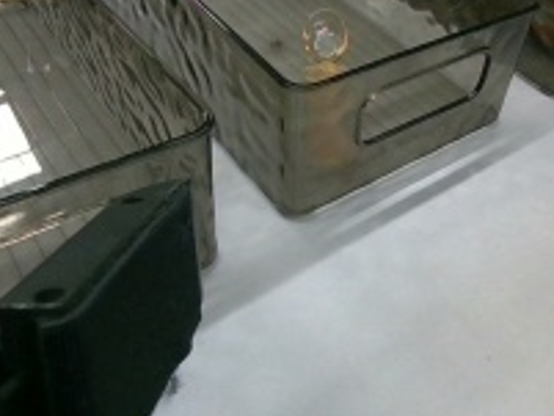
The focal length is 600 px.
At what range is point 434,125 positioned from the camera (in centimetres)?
29.5

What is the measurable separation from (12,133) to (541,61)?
0.979ft

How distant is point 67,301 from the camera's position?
71 mm

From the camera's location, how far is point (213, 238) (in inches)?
10.14

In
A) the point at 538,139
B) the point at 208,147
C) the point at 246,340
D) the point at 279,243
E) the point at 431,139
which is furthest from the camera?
the point at 538,139

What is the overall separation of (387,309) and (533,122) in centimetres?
16.5

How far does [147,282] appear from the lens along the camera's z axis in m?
0.087

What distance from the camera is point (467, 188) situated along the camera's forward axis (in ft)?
0.973

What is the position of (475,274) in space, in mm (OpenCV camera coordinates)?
(89, 30, 260)

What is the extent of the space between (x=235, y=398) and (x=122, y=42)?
0.150 m

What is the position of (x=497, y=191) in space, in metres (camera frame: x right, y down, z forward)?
(0.113, -0.008, 0.295)

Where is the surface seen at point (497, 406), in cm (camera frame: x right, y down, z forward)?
(8.3, 7.5, 21.8)

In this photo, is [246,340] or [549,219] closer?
[246,340]

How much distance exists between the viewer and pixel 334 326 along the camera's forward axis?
244mm

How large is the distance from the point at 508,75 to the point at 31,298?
288 millimetres

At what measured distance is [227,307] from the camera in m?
0.251

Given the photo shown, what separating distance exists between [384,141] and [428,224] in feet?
0.148

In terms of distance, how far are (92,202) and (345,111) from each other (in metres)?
0.104

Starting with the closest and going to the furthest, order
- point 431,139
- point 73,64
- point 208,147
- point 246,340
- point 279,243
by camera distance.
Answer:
point 208,147, point 246,340, point 279,243, point 431,139, point 73,64

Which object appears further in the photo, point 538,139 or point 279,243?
point 538,139

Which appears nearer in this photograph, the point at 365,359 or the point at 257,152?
the point at 365,359

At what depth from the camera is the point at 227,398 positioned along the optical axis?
0.740ft

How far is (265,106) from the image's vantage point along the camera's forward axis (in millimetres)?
249
